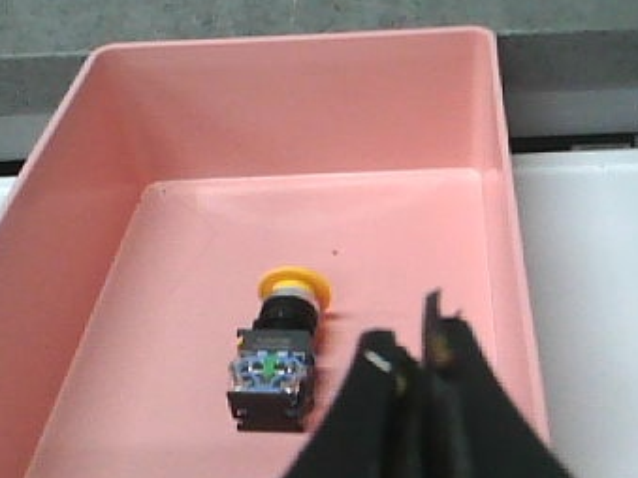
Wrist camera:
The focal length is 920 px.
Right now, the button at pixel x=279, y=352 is 33.2 cm from the gripper tips.
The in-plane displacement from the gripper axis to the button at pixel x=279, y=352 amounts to 6.2 cm left and 17.4 cm down.
